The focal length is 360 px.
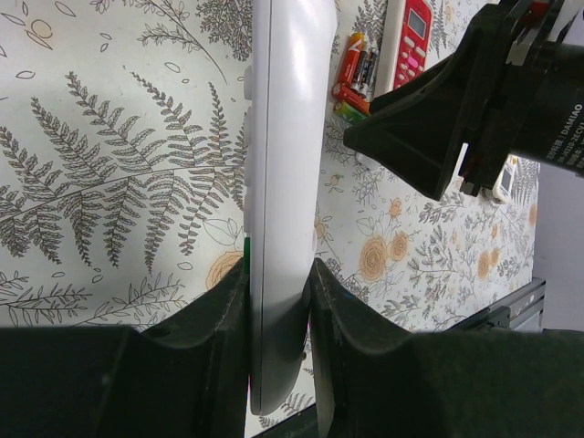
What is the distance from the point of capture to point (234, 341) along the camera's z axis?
87 millimetres

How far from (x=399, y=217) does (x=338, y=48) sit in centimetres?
16.2

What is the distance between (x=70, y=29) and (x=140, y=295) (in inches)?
5.13

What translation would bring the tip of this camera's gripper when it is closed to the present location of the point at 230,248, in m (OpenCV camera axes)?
(-0.032, -0.002, 0.074)

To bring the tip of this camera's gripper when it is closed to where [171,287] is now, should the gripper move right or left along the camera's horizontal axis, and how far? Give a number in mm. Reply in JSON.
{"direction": "left", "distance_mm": 62}

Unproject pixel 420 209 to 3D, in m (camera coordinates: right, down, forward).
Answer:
(0.139, -0.013, 0.368)

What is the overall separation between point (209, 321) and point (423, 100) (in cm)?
16.9

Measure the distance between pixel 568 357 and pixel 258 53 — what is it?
7.3cm

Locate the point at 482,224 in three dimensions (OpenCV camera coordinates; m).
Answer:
(0.264, 0.002, 0.476)

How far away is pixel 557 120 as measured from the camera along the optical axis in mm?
164

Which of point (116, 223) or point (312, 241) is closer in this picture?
point (312, 241)

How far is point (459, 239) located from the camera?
0.435 metres

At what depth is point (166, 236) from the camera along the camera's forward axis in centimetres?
19.6

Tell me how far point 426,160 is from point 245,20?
0.138 meters

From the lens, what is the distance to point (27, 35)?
14.9cm

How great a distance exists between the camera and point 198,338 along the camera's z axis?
68 mm

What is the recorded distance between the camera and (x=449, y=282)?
42.7 centimetres

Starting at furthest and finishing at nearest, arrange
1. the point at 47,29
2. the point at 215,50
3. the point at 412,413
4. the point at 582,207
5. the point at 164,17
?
the point at 582,207 → the point at 215,50 → the point at 164,17 → the point at 47,29 → the point at 412,413

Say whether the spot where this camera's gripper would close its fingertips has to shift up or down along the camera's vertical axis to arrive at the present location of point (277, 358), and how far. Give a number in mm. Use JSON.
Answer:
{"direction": "down", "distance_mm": 24}

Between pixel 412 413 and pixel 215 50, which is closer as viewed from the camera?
pixel 412 413

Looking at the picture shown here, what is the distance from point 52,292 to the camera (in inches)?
6.39

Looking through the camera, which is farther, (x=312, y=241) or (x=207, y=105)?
(x=207, y=105)

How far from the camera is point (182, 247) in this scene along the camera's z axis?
202 mm

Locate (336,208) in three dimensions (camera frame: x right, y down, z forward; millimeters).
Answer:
(41, -11, 284)

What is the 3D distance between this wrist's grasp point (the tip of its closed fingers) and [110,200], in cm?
9.3

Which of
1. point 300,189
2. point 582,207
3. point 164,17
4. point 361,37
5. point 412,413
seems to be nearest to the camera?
point 412,413

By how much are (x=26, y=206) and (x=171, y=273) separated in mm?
75
